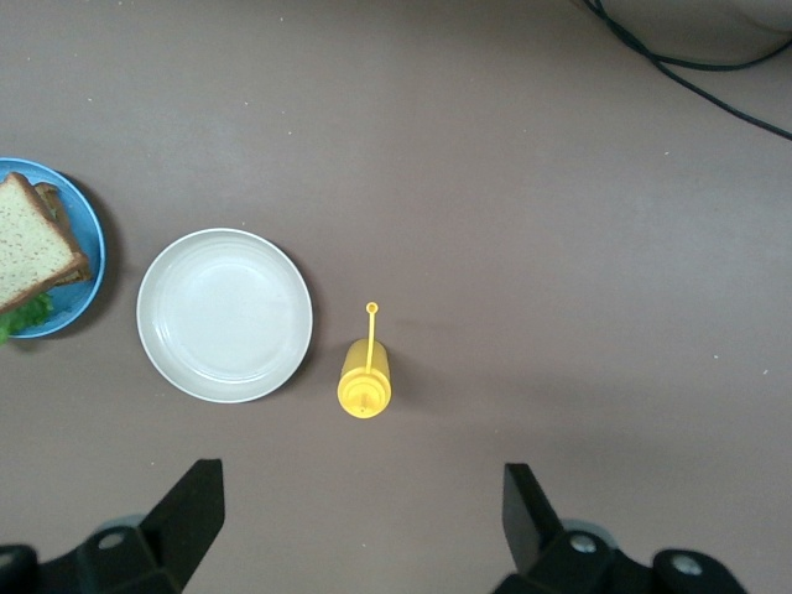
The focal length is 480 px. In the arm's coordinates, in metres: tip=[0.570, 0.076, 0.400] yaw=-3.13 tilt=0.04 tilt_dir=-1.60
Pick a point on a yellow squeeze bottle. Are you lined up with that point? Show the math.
Yellow squeeze bottle: at (364, 386)
Going straight down, the gripper lands at: (386, 324)
Offset right in the picture: about -0.017 m
Offset up in the picture: about -0.036 m
Picture right, in the arm's axes = (cos(yaw), sin(yaw)) = (cos(-3.13), sin(-3.13)) = (-1.000, -0.012)
Picture up, in the arm's axes = (-sin(yaw), cos(yaw)) = (0.012, -1.000)
Move = offset right * picture right + offset up * picture up = -0.017 * (-1.000, -0.012) + (-0.036) * (0.012, -1.000) = (0.017, 0.036) m
New position = tip + move = (0.570, 0.076) + (0.017, 0.036) = (0.587, 0.112) m
Distance to move = sqrt(0.017^2 + 0.036^2) = 0.040 m
Lined up (within 0.02 m)? 0.040 >= 0.02, so no
